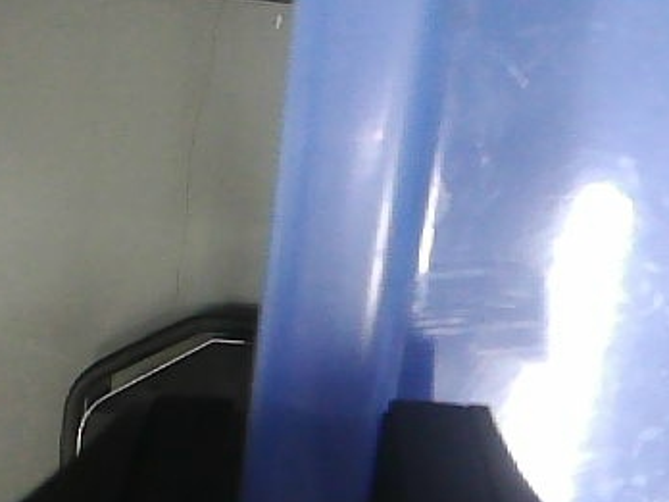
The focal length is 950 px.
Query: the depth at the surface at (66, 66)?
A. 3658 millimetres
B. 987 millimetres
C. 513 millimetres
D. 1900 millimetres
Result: B. 987 millimetres
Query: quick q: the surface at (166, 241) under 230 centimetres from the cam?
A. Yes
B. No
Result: A. Yes
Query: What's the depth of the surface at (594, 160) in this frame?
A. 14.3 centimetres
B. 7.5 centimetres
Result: A. 14.3 centimetres
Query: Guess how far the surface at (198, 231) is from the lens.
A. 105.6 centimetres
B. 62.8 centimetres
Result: A. 105.6 centimetres
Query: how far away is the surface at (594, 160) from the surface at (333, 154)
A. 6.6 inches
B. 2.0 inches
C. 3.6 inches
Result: B. 2.0 inches
